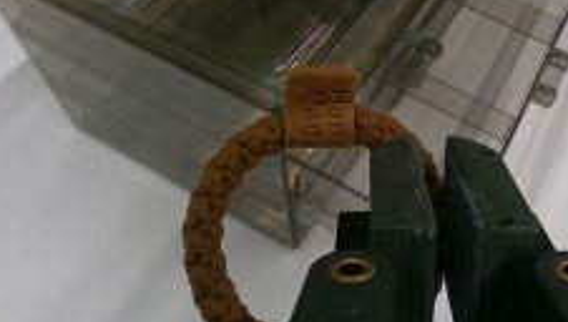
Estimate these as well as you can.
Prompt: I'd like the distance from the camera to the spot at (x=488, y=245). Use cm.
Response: 7.4

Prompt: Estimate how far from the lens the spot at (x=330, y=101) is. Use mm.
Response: 101

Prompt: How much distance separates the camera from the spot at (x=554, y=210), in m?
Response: 0.256

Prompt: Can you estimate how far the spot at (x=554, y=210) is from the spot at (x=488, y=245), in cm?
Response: 21.1

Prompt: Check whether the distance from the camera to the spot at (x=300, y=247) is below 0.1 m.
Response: No.

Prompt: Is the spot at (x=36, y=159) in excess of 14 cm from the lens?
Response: Yes.

